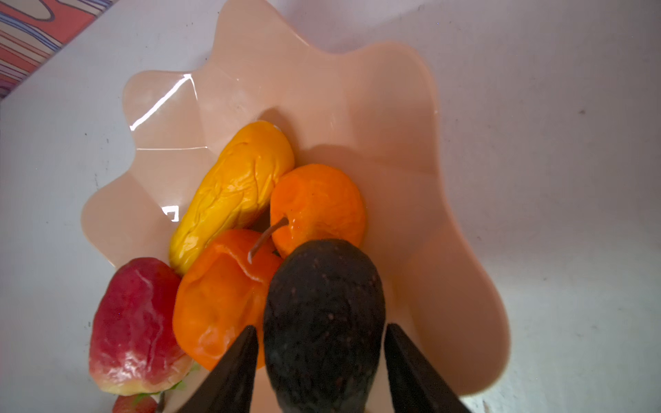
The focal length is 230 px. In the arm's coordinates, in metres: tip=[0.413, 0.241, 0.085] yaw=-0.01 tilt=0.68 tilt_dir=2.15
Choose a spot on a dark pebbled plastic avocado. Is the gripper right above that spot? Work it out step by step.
Dark pebbled plastic avocado: pixel (324, 307)
Spot straight below the gripper: (316, 337)
Error right in the picture ≈ 0.009 m
Error up in the picture ≈ 0.016 m
Picture right, in the arm's axes = (cos(yaw), sin(yaw)) = (cos(-0.01), sin(-0.01)) = (1.000, -0.010)
Picture up, in the arm's axes = (-sin(yaw), cos(yaw)) = (0.010, 1.000)
Move = error right × picture right + error up × picture up = 0.009 × (1.000, -0.010) + 0.016 × (0.010, 1.000) = (0.009, 0.016) m
Goal = tip + move = (0.413, 0.241) + (0.009, 0.016) = (0.422, 0.257) m
Distance to move = √(0.009² + 0.016²) = 0.018 m
Lined up (within 0.02 m)? 0.018 < 0.02, so yes
